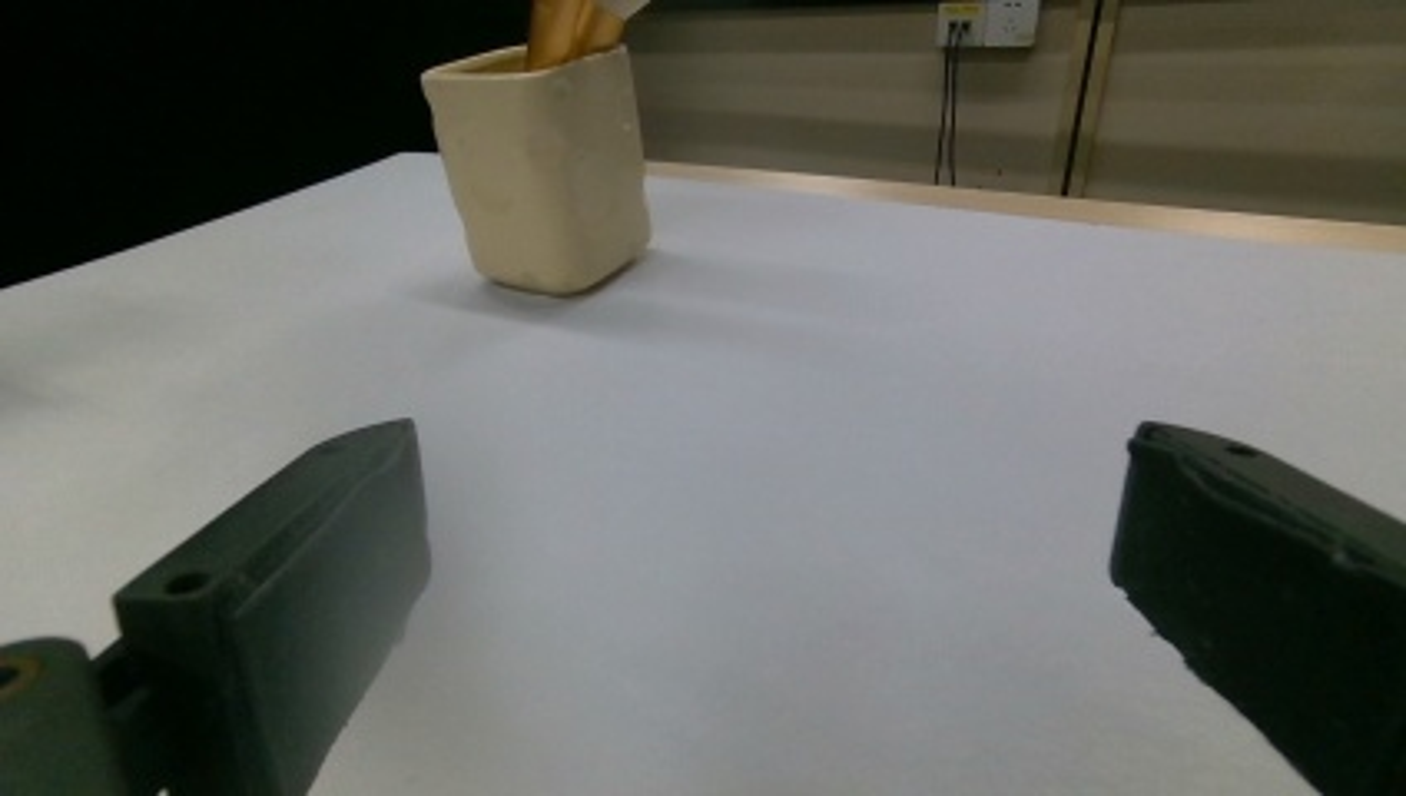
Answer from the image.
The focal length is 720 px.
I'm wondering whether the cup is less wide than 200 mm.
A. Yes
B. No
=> A
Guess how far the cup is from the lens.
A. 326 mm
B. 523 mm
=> A
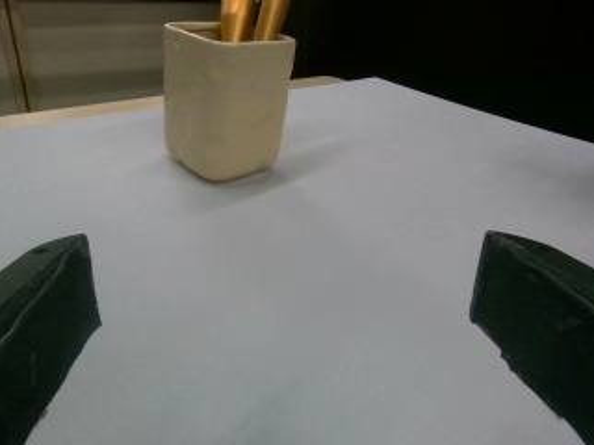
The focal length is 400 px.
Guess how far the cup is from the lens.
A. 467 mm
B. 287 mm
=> B
